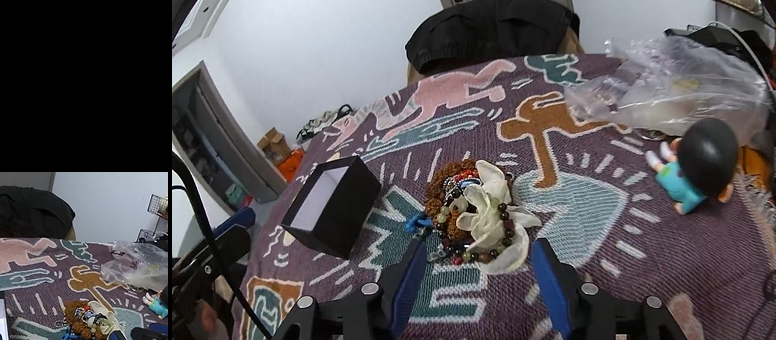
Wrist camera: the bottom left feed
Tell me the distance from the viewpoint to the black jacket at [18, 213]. 65.7 cm
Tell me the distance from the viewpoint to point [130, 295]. 43.6 cm
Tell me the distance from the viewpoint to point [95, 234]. 133.5 cm
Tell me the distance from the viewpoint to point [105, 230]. 125.3 cm
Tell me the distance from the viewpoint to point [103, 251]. 64.4 cm
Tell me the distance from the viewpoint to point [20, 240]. 47.7 cm
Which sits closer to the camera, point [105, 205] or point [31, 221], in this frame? point [31, 221]
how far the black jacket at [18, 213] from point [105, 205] 73.6 cm
